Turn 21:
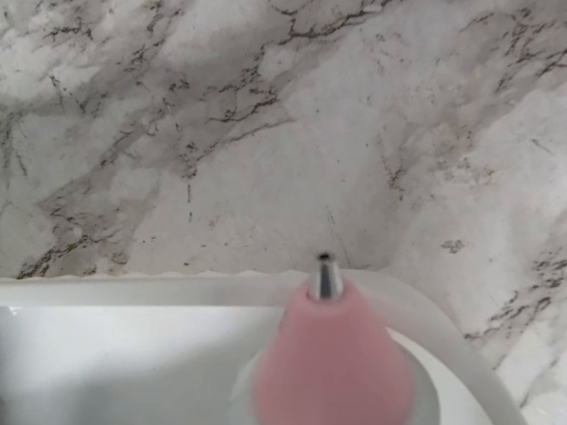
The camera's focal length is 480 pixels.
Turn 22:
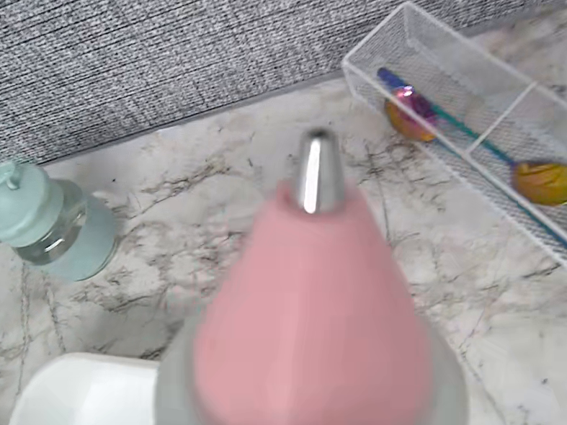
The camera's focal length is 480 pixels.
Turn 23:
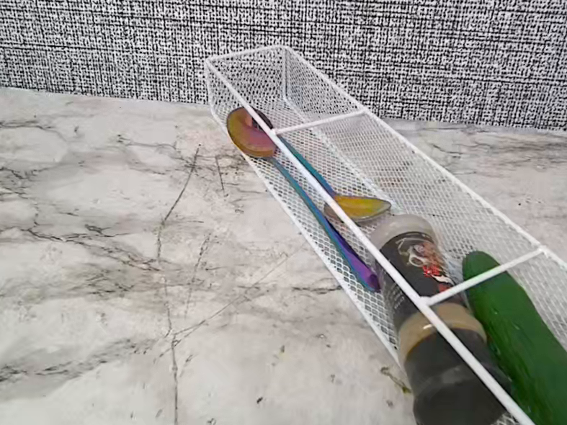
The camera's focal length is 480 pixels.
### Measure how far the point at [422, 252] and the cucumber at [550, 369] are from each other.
around 7.8 cm

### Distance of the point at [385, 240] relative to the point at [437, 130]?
around 22.3 cm

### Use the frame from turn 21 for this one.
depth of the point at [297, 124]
around 17.1 cm

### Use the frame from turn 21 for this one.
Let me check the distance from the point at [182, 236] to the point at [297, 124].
around 6.1 cm

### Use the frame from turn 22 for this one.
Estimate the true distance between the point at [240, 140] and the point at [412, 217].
around 19.6 cm

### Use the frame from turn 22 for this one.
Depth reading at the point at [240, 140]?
around 50.8 cm

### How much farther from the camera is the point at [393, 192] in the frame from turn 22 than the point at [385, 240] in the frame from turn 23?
16.9 cm

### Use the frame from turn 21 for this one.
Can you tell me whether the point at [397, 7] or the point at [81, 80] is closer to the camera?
the point at [397, 7]

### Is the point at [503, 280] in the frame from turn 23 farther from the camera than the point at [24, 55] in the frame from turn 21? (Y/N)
Y

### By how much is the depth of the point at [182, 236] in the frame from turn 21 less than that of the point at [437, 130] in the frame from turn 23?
26.0 cm

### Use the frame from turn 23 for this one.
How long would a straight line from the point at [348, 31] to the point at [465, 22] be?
around 10.9 cm

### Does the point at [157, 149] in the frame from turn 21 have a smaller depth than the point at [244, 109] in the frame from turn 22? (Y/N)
Y

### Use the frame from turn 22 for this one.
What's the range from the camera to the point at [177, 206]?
around 50.0 cm

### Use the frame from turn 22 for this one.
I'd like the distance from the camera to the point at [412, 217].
around 41.8 cm

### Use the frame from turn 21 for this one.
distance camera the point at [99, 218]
around 20.1 cm

